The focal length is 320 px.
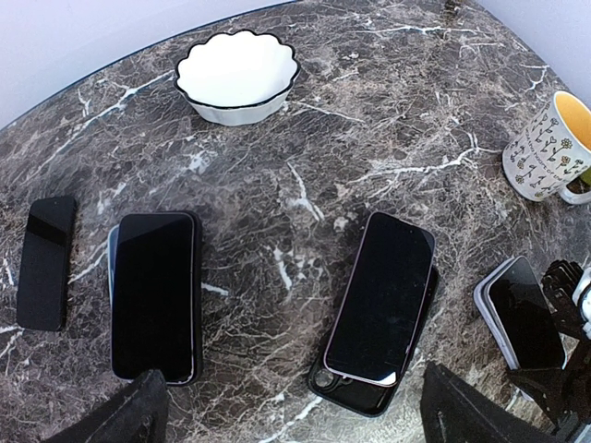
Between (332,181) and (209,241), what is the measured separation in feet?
0.44

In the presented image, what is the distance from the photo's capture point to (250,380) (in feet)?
0.80

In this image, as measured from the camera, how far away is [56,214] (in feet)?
0.93

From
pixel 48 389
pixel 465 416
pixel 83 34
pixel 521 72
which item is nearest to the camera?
pixel 465 416

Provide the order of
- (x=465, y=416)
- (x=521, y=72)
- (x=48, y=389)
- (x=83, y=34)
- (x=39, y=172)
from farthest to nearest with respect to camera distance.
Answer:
(x=521, y=72), (x=83, y=34), (x=39, y=172), (x=48, y=389), (x=465, y=416)

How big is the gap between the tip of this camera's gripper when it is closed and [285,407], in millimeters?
176

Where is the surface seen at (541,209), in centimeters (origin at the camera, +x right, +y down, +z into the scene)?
(32.5, -1.7, 31.6)

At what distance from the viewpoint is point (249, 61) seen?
0.36 m

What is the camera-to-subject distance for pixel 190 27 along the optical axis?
0.43 metres

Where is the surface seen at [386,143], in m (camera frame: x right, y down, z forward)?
(0.111, -0.089, 0.338)

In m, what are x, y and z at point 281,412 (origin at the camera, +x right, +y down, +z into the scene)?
(-0.006, 0.159, 0.235)

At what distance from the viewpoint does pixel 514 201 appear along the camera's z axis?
0.32 m

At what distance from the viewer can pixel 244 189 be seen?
310mm

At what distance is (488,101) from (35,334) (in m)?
0.65

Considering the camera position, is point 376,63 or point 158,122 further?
point 376,63

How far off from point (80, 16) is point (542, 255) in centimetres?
67.9

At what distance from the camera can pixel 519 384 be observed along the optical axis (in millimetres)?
222

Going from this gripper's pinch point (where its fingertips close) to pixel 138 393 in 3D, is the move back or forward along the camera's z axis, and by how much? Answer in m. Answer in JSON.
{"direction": "back", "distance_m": 0.018}

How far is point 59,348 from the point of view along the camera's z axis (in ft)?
0.79

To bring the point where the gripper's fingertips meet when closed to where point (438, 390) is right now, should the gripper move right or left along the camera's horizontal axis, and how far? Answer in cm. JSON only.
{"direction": "right", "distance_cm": 4.3}

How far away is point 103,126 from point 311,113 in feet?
0.85

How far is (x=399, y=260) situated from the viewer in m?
0.27

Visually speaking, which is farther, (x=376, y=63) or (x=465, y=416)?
(x=376, y=63)

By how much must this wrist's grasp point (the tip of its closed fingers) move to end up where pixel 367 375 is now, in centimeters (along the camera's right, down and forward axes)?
(6.3, 7.0, 14.0)

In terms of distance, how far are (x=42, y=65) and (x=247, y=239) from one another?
414 millimetres

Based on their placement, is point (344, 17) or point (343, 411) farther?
point (344, 17)

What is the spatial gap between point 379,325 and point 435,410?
0.17 meters
